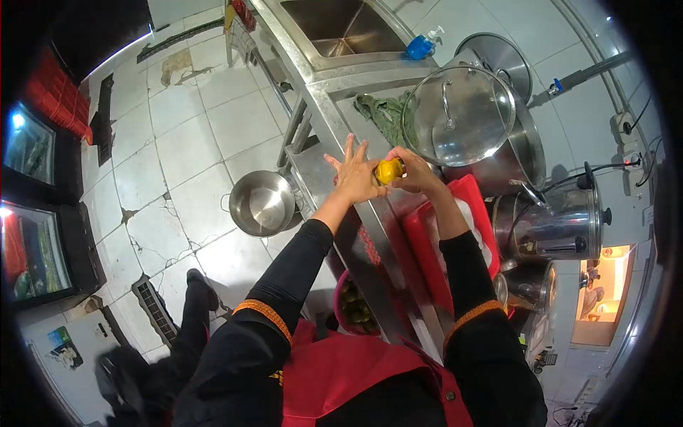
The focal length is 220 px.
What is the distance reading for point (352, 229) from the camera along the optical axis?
2.791ft

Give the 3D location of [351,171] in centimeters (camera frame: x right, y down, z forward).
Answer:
(2.9, -8.4, 42.3)

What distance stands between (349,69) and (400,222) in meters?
0.434

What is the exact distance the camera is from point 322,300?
1.248 meters

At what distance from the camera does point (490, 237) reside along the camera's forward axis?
48.5 cm

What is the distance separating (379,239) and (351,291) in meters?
0.574

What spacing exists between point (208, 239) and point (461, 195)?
1220 mm

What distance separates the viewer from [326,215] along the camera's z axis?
0.380 meters

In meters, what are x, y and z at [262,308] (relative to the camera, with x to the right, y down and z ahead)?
(-0.095, 0.119, 0.248)

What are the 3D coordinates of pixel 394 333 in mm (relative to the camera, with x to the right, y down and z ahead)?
(244, 507, 813)

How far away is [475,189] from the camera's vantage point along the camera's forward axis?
1.559 feet

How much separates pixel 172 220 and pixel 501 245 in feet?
5.041

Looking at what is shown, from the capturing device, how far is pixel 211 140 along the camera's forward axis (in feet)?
3.755

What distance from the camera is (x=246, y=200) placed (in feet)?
3.749

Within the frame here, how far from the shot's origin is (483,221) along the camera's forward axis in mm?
483

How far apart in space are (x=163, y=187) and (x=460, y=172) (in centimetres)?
145.9

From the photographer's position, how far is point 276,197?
119.0 centimetres

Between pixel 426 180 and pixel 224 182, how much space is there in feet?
3.802
